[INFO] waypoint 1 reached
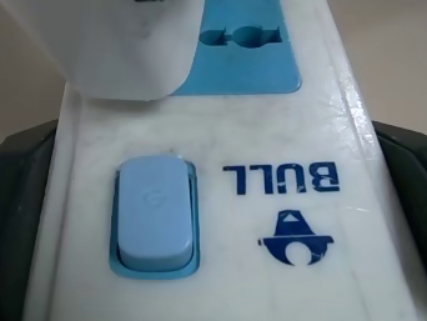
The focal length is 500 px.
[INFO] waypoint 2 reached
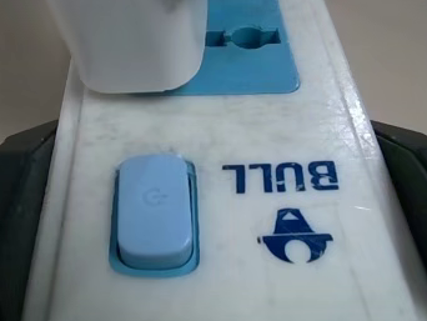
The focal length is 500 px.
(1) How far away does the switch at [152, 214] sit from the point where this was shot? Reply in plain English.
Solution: The camera is 0.072 m from the switch at [152, 214].
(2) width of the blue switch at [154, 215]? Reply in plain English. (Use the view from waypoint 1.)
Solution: Roughly 0.011 m.
